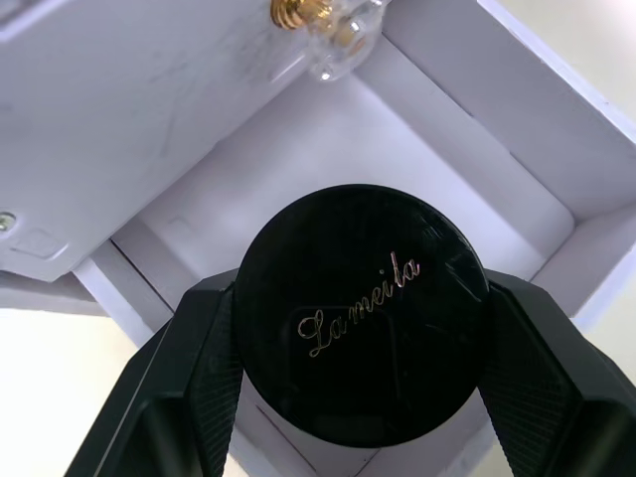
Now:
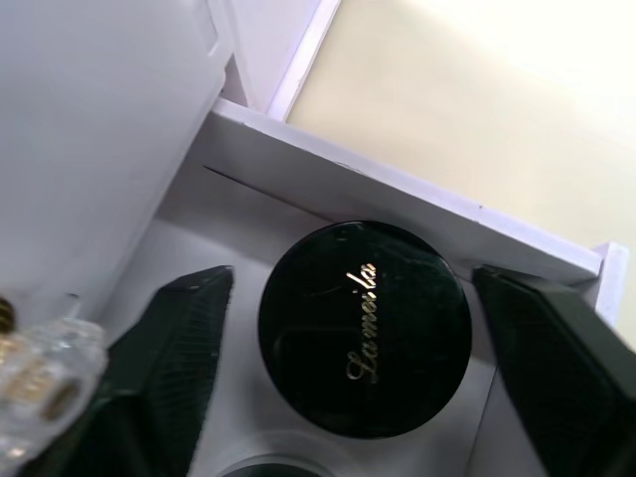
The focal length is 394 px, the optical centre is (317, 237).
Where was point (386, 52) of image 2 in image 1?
out of view
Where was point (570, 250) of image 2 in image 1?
out of view
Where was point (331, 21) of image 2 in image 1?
out of view
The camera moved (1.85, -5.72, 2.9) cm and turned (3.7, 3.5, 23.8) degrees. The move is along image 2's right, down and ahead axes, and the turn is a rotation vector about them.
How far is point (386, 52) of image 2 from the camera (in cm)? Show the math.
In image 1: out of view, so can't triangulate
Depth ≈ 16.3 cm
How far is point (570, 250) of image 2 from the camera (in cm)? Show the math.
In image 1: out of view, so can't triangulate
Depth ≈ 8.9 cm
